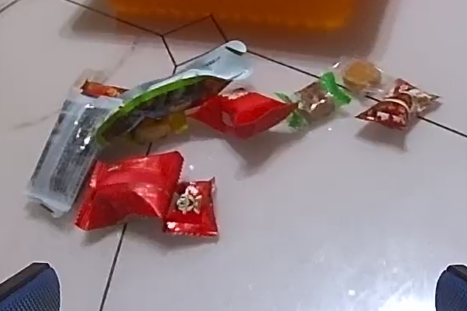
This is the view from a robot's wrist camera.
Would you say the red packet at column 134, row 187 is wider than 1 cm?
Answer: Yes
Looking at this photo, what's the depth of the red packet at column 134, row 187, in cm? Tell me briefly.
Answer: Estimated at 33.6 cm.
